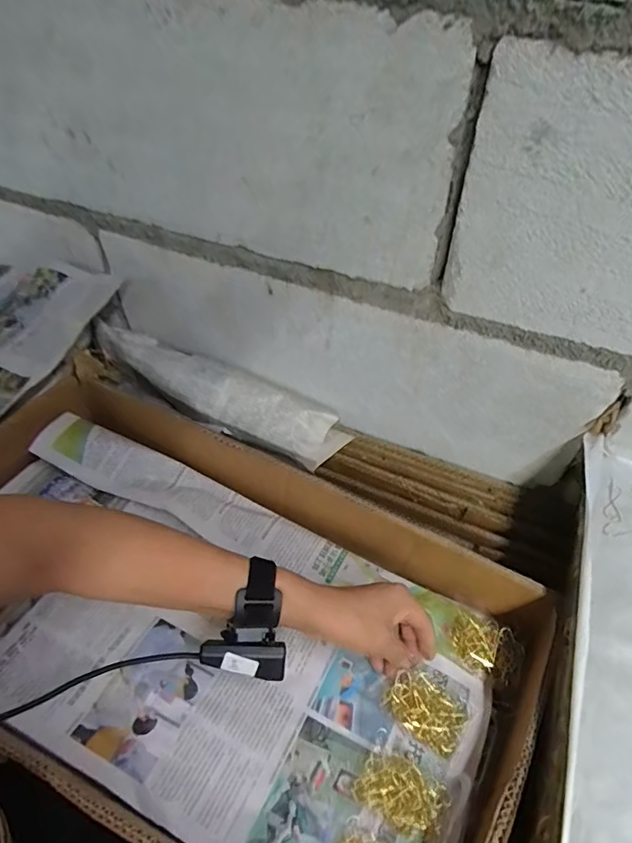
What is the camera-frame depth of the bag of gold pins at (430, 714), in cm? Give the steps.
Edge pixels: (392, 680), (459, 739)
Real size across the view ≈ 7.9 cm
Apparent size = √((459 − 392)² + (739 − 680)²) = 89 px
Focal length ≈ 490 px
Distance = focal length × real size ÷ apparent size = 490 × 7.9 ÷ 89 = 43.5 cm
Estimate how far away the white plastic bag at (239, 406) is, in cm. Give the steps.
Edge pixels: (95, 331), (350, 442)
Real size across the view ≈ 35.0 cm
Apparent size = √((350 − 95)² + (442 − 331)²) = 278 px
Distance = focal length × real size ÷ apparent size = 490 × 35.0 ÷ 278 = 61.7 cm
